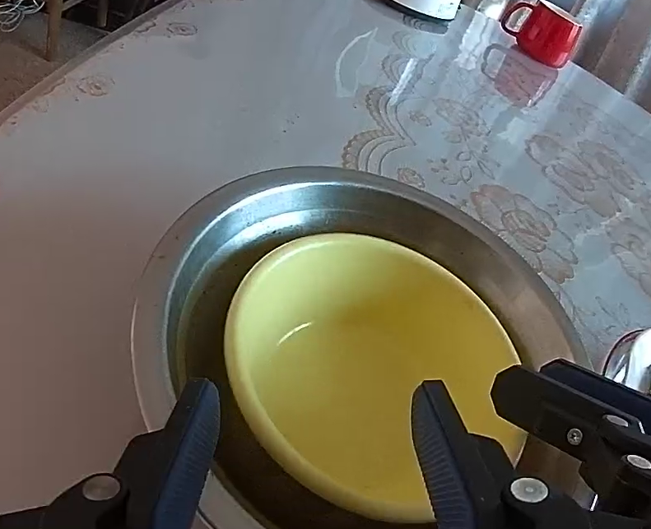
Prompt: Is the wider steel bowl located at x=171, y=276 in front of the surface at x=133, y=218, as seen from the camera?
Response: Yes

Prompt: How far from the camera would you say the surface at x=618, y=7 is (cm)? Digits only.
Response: 146.8

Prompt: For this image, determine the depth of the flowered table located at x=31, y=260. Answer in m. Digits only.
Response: 0.196

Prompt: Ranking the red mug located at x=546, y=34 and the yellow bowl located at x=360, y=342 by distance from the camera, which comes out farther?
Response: red mug

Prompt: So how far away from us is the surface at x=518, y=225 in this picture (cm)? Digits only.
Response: 34.0

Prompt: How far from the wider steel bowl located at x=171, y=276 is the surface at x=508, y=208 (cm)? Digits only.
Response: 27.2

